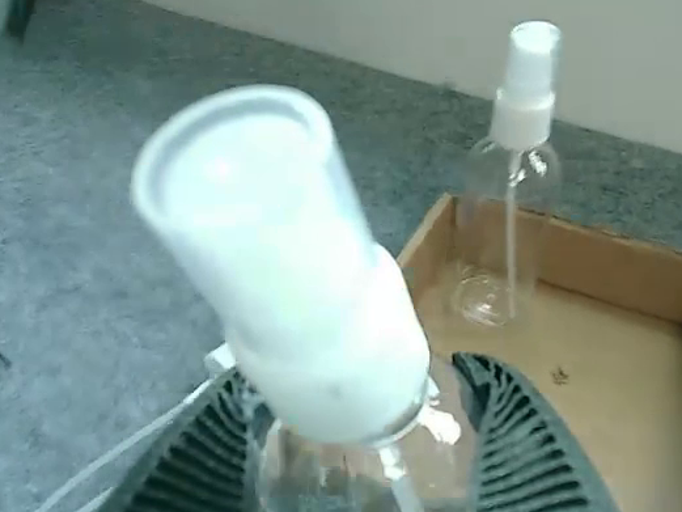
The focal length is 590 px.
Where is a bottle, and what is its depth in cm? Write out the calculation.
Location: (511, 173)
Edges: (467, 164), (560, 182)
Size in pixels = √((560 − 467)² + (182 − 164)²) = 95 px
Real size ≈ 4.0 cm
Distance from the camera = focal length × real size / size in pixels = 590 × 4.0 / 95 = 24.8 cm
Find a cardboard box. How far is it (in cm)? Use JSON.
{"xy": [642, 343], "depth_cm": 28.6}
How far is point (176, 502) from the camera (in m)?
0.082
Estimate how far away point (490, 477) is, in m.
0.089
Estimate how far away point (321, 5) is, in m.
0.506
